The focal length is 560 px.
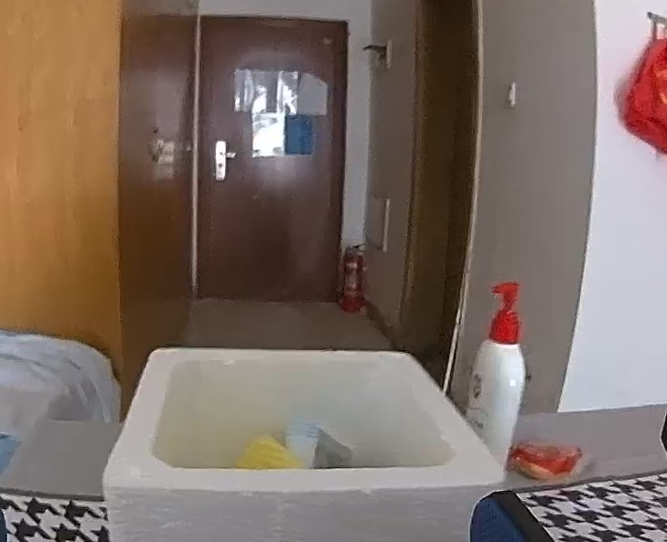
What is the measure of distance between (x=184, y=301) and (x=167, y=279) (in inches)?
31.51

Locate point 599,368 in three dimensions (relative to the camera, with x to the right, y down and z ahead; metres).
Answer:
(0.822, 0.272, 1.568)

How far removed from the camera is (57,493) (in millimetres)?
431

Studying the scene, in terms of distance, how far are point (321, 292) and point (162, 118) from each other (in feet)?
7.22

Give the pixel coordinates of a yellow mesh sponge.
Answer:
(267, 452)

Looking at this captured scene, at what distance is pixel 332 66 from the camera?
3.82 metres

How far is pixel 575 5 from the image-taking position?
1.45 metres

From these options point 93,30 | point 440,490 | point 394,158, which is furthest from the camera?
point 394,158

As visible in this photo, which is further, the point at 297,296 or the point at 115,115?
the point at 297,296

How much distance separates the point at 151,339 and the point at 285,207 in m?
2.13

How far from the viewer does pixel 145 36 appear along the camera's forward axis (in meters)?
1.63

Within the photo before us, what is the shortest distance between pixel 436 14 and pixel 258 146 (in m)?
1.63

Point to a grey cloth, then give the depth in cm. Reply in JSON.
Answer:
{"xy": [336, 451], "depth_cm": 36.8}

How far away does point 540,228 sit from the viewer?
5.742ft

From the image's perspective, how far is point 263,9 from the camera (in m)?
3.67

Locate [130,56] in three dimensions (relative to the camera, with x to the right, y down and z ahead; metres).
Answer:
(-0.543, -0.618, 1.429)

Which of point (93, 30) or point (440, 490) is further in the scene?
point (93, 30)

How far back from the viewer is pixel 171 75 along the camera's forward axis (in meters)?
2.34

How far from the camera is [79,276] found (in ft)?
4.52
